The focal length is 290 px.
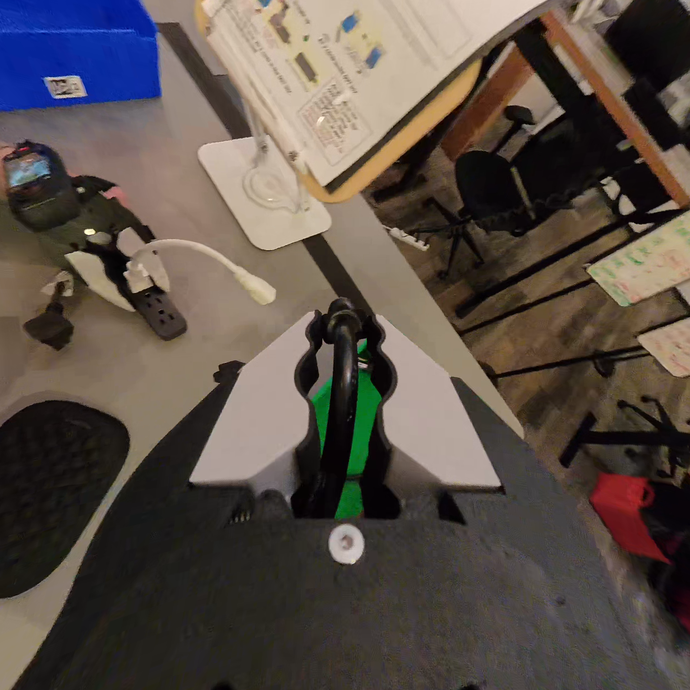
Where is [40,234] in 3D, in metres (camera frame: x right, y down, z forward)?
(-0.334, -0.121, 0.317)

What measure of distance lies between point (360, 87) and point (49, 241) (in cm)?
39.4

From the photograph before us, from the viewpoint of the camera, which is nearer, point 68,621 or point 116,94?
point 68,621

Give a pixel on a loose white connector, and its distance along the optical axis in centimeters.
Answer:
(257, 289), 37.8 centimeters

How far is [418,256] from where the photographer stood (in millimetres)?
2102

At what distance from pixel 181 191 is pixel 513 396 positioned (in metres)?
2.26

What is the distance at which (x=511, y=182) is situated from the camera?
1.82 metres

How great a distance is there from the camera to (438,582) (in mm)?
45

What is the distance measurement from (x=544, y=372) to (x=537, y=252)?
1.14 m

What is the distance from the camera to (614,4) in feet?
3.72

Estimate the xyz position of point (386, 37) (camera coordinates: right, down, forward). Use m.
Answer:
(0.046, -0.341, 0.322)

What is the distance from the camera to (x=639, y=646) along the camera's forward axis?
0.142ft

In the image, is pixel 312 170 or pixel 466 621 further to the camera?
pixel 312 170

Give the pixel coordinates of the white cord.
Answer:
(215, 256)

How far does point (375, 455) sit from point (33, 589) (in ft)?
1.48

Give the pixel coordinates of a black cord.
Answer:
[341,392]

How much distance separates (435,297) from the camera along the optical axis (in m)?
2.06

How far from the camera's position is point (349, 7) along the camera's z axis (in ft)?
1.07

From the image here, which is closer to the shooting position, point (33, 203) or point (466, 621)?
point (466, 621)

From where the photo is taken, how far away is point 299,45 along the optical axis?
0.35 metres
